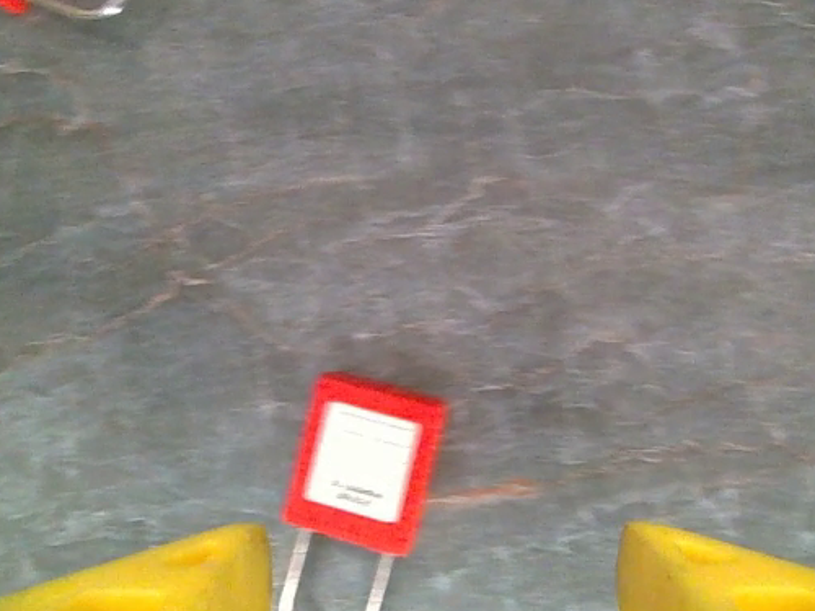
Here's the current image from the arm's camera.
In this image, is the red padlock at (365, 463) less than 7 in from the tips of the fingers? yes
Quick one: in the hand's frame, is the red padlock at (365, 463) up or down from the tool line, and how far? down 1.8 in
